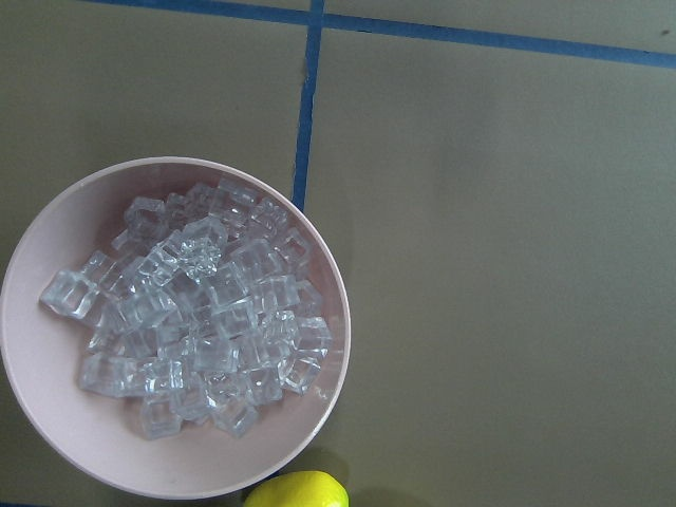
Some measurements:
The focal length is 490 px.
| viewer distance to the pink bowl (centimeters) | 31.7 |
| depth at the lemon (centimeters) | 35.9 |
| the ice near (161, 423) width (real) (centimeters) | 2.5 |
